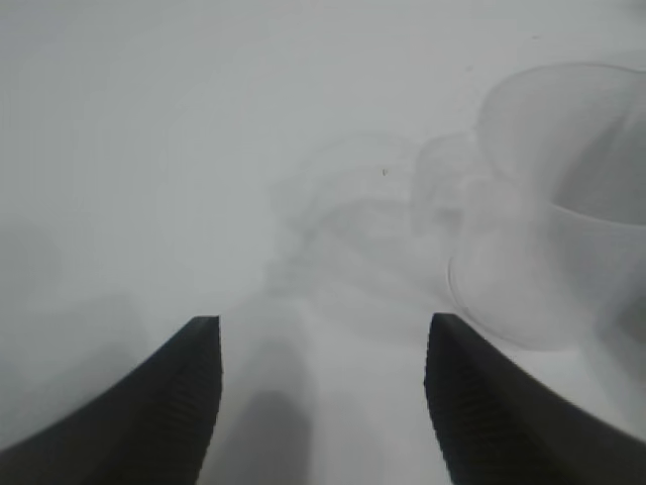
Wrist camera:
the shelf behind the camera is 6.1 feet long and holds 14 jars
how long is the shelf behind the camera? 6.1 feet
Say whether the spot at pixel (x=171, y=285) sits closer to the lens than the spot at pixel (x=393, y=141) does. yes
Depth of the spot seen at (x=555, y=232) from the viewer? The camera is 228 millimetres from the spot seen at (x=555, y=232).
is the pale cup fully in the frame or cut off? it's cut off by the right edge of the photo.
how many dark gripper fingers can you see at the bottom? there are two dark gripper fingers.
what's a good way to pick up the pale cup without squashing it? grip it gently by the handle
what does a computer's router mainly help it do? connect to a network or the internet
